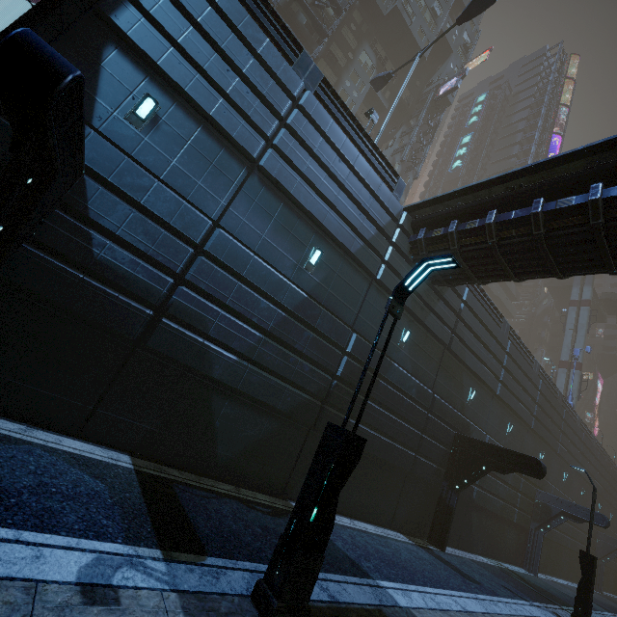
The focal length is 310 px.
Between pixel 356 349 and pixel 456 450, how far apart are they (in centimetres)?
821

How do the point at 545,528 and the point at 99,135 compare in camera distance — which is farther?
the point at 545,528

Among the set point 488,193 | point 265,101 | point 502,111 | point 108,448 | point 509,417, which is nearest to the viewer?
point 108,448

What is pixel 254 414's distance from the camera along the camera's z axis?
916 cm

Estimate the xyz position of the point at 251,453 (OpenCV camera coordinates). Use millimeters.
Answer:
(-1687, 4266, 9070)

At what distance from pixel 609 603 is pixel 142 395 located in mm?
37329

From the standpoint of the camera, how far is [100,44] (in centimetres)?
706

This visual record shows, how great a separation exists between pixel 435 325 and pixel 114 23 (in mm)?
14649

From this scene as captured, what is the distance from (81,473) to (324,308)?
748cm

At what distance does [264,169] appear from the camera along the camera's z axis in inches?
365

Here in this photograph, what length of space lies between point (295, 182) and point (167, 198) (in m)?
4.04

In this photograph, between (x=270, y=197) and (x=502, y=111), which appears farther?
(x=502, y=111)

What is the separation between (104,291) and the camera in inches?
269

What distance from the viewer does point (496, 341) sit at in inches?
725

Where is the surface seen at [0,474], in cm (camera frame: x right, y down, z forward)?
(-424, 229, 425)

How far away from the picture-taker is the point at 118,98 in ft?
23.8

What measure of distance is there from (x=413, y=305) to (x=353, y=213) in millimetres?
4883

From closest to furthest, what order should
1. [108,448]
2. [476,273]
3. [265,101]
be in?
1. [108,448]
2. [265,101]
3. [476,273]

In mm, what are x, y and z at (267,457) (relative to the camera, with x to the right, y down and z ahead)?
(-1246, 4530, 9383)

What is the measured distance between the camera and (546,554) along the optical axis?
22.7 meters

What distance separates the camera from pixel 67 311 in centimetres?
662

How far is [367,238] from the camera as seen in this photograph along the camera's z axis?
38.8 feet
